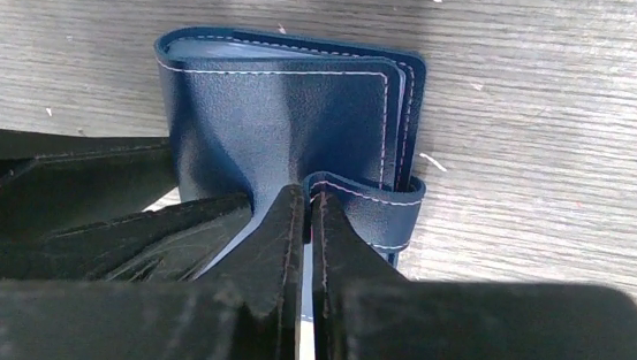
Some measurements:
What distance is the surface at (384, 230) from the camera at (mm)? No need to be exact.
147 mm
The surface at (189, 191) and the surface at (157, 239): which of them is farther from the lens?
the surface at (189, 191)
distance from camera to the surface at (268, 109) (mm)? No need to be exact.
139 mm
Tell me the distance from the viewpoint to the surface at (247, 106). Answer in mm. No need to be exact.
140 mm
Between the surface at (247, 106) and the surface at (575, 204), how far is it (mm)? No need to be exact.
100 mm
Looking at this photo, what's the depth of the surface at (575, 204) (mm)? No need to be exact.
147 mm
